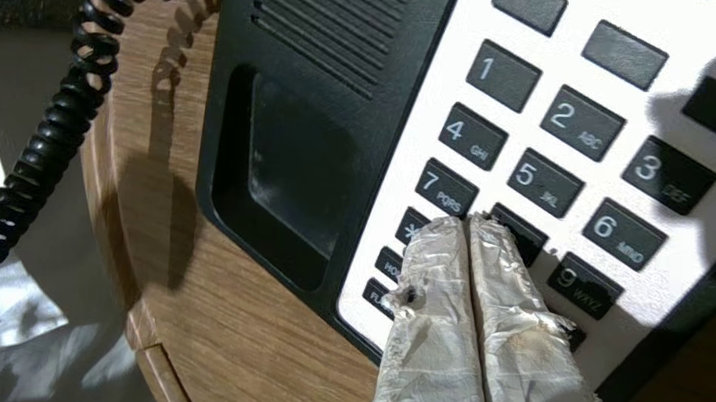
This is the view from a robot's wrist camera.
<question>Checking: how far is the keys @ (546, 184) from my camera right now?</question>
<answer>About 111 mm.</answer>
